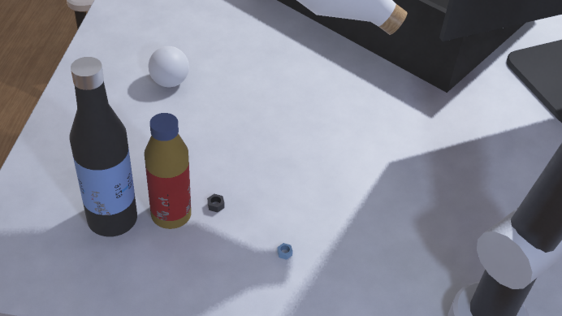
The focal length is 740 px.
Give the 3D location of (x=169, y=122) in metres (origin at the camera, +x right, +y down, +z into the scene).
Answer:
(-0.118, -0.038, 0.787)

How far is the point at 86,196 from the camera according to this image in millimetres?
823

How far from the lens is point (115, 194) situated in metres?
0.817

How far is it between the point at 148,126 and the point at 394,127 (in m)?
0.334

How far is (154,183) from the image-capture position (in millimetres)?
825

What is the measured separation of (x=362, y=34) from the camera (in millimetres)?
1128

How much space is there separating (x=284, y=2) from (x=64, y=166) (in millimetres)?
466

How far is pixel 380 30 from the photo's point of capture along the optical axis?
1.100m

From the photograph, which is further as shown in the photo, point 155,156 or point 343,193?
point 343,193

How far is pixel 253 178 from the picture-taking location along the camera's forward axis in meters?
0.943

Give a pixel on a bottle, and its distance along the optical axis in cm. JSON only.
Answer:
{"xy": [167, 173], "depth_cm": 80.9}

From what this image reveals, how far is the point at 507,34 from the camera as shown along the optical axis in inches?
45.85

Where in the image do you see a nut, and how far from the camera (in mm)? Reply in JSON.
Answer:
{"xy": [215, 199], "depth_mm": 908}

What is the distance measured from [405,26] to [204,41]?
0.300 meters

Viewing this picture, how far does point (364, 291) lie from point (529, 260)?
0.223 metres

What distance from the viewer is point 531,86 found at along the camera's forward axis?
1.086 meters

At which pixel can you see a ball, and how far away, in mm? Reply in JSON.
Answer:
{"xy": [168, 67], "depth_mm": 1012}

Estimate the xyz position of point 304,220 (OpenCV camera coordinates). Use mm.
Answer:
(29, 76, 900)
